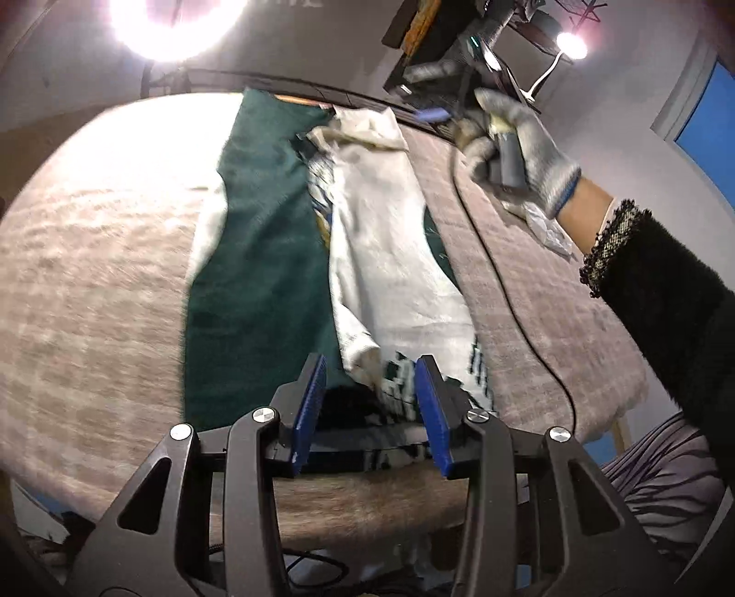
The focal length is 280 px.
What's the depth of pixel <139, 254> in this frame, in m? I'd estimate 0.170 m.
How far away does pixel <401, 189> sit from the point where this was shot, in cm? Roughly 34.5 cm.
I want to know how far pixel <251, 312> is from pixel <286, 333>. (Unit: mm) Roughly 28 mm.
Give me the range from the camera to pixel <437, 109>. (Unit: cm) Around 29.1 cm.
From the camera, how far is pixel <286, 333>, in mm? Roughly 179 mm from the viewpoint.
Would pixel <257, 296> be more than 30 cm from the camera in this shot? No
